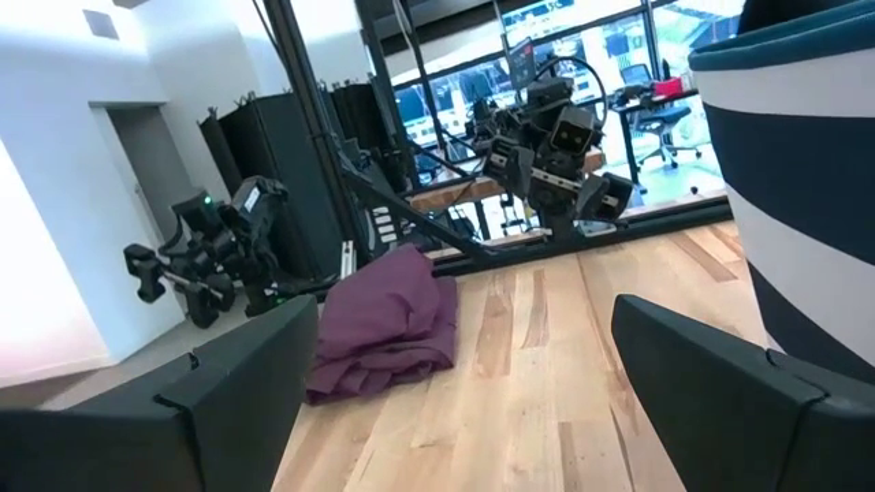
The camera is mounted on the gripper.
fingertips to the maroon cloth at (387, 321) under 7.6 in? no
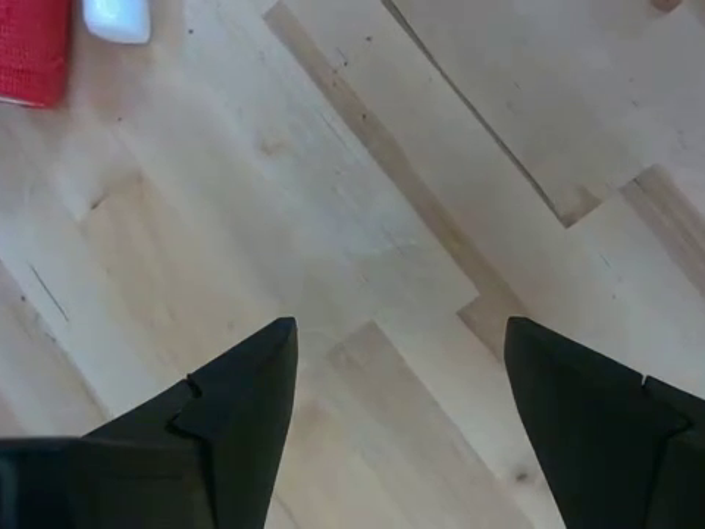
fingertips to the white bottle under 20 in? yes
